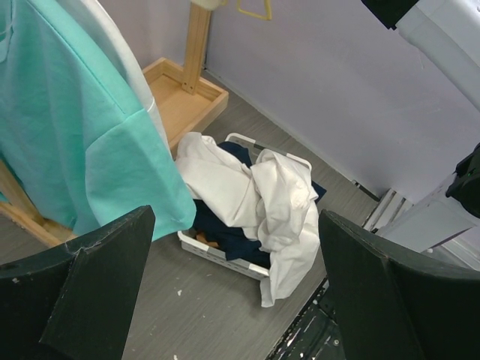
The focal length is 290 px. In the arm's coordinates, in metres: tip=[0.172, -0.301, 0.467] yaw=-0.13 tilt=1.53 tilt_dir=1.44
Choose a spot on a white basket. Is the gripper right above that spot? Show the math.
White basket: pixel (190, 244)
Where the gripper would land: (190, 345)
Error right in the picture ≈ -0.020 m
Error up in the picture ≈ 0.150 m
Picture right, in the arm's axes = (cos(yaw), sin(yaw)) = (cos(-0.13), sin(-0.13)) = (0.992, -0.130)
Picture up, in the arm's axes = (-sin(yaw), cos(yaw)) = (0.130, 0.992)
Move = error right × picture right + error up × picture up = -0.020 × (0.992, -0.130) + 0.150 × (0.130, 0.992) = (0.000, 0.151) m
Target = tip + move = (0.172, -0.301) + (0.000, 0.151) = (0.172, -0.150) m
Distance to move = √(0.000² + 0.151²) = 0.151 m
Lined up (within 0.02 m)? 0.151 ≥ 0.02, so no
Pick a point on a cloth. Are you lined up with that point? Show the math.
Cloth: pixel (85, 151)
Where the gripper would land: (190, 345)
Error right in the picture ≈ -0.126 m
Error up in the picture ≈ 0.108 m
Picture right, in the arm's axes = (cos(yaw), sin(yaw)) = (cos(-0.13), sin(-0.13)) = (0.992, -0.130)
Picture up, in the arm's axes = (-sin(yaw), cos(yaw)) = (0.130, 0.992)
Move = error right × picture right + error up × picture up = -0.126 × (0.992, -0.130) + 0.108 × (0.130, 0.992) = (-0.111, 0.124) m
Target = tip + move = (0.172, -0.301) + (-0.111, 0.124) = (0.061, -0.177) m
Distance to move = √((-0.111)² + 0.124²) = 0.166 m
Lined up (within 0.02 m)? 0.166 ≥ 0.02, so no
